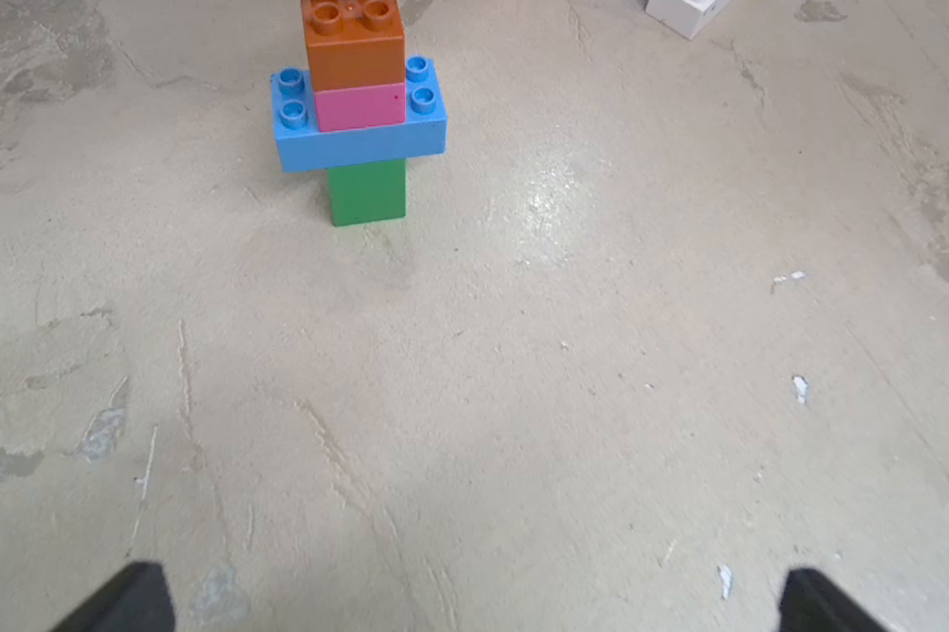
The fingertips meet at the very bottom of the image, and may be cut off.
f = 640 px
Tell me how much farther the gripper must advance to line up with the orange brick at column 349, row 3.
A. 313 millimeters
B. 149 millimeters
B
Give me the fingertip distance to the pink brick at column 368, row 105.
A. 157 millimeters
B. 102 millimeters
A
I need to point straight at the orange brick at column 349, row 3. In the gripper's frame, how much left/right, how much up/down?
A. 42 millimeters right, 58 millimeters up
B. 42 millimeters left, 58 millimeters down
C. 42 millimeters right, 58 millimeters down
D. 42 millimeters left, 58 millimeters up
D
